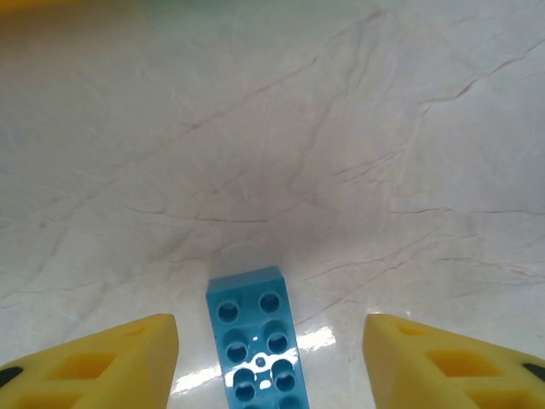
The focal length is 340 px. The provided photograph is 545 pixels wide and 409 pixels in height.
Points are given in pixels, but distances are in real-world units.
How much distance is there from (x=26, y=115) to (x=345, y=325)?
165 mm

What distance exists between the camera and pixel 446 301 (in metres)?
0.16

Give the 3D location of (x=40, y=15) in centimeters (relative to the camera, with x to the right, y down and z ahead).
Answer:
(-9.3, -7.8, 13.6)

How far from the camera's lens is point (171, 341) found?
3.49 inches

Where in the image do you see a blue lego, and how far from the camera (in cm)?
(251, 345), 13.1 cm

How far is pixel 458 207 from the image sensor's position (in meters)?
0.16

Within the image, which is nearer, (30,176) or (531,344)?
(30,176)

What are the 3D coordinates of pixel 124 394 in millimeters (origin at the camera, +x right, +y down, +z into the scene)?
(-27, 35, 62)

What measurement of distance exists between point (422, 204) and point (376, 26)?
0.08m

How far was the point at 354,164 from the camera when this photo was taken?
0.15 m

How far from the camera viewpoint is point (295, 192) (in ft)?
0.49

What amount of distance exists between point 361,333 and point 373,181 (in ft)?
0.23

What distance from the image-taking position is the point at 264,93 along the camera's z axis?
0.15m

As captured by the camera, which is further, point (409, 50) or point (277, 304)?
point (409, 50)

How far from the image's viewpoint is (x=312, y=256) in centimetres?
15.2

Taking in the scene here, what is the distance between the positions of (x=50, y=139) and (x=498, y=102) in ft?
0.67

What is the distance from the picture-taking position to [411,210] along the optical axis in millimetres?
156
